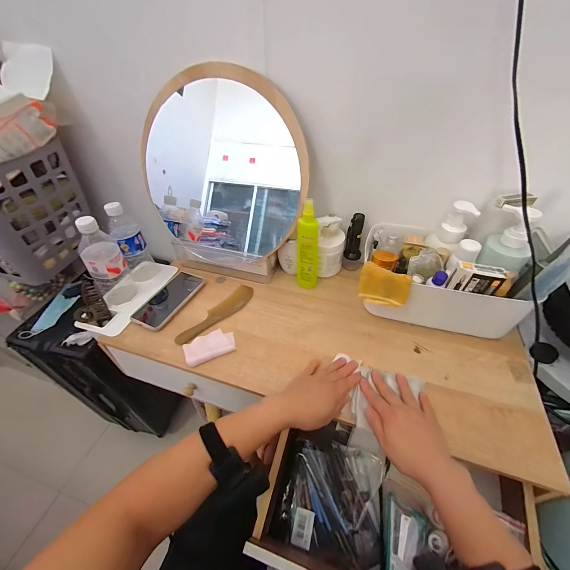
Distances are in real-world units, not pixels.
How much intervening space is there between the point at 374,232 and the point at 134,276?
23.31 inches

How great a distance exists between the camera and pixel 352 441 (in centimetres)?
51.7

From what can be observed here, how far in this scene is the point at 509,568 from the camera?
0.822ft

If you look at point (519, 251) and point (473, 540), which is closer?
point (473, 540)

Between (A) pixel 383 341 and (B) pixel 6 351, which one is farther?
(B) pixel 6 351

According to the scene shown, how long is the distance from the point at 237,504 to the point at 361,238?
1.950 ft

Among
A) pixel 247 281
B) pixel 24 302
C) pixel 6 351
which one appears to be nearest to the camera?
pixel 247 281

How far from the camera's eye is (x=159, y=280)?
671 mm

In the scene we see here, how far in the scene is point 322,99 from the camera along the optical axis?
0.515 metres

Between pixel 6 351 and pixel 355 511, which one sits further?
pixel 6 351

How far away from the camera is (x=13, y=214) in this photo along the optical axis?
1.991 feet

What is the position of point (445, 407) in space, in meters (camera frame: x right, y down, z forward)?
(0.258, 0.196, 0.436)

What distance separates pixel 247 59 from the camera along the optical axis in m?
0.492

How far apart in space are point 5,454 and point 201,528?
128.2cm

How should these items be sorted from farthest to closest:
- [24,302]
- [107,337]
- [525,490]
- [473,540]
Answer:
[24,302], [107,337], [525,490], [473,540]

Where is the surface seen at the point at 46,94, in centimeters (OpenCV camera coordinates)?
(-53.2, -42.6, 60.7)

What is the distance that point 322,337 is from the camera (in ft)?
1.823

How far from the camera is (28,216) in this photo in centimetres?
62.0

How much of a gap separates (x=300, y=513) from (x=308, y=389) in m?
0.213

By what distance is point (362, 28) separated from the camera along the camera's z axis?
0.437 meters

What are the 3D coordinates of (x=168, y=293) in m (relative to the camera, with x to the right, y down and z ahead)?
(-0.321, 0.024, 0.746)

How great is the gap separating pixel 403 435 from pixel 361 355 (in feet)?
0.533

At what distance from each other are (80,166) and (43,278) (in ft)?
1.064
